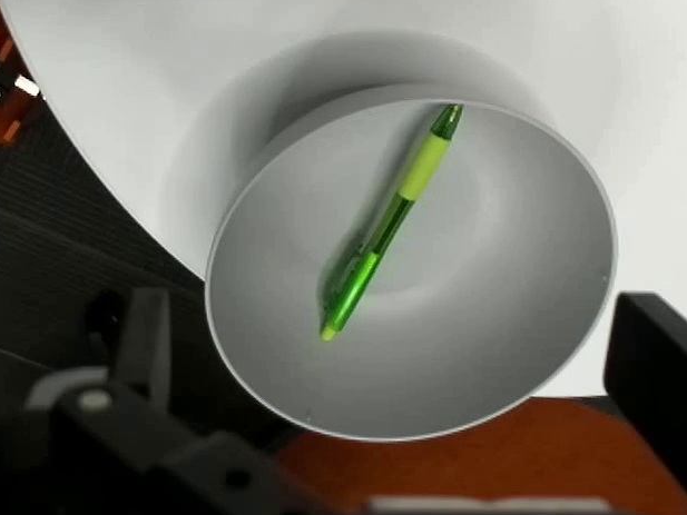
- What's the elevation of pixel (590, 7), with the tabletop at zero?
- 0.0 centimetres
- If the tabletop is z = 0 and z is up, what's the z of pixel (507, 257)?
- 2.5 centimetres
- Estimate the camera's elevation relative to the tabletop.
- 34.2 centimetres
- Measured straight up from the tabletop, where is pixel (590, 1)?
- 0.0 centimetres
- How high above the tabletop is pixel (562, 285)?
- 5.3 centimetres
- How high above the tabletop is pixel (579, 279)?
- 6.0 centimetres
